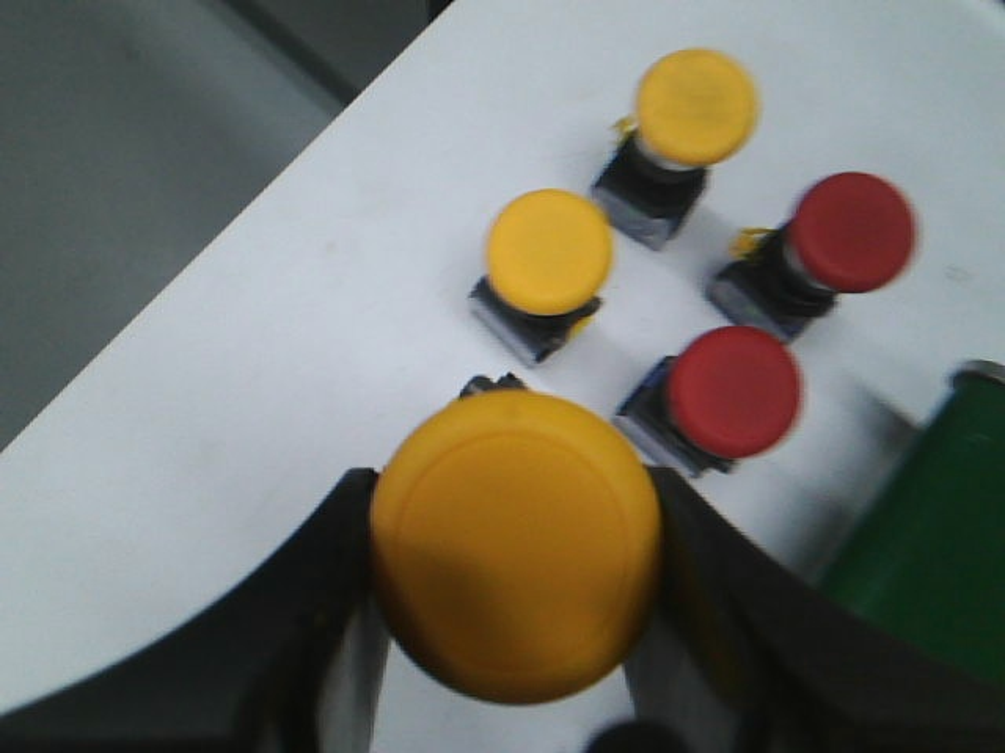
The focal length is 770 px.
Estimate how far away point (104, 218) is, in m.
1.12
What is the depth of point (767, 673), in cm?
7.1
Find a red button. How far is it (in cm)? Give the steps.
Location: (734, 380)
Opposite edges: (688, 438), (781, 345)
Apparent span = √((781 − 688)² + (438 − 345)²) = 132 px
Physical span ≈ 3.8 cm
Depth = focal length × physical span / apparent span = 770 × 3.8 / 132 = 22.2 cm
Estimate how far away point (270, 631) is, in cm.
7.3
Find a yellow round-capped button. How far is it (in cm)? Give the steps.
Location: (514, 513)
Opposite edges: (515, 391), (515, 702)
Apparent span = 702 − 391 = 311 px
Physical span ≈ 4.0 cm
Depth = focal length × physical span / apparent span = 770 × 4.0 / 311 = 9.9 cm
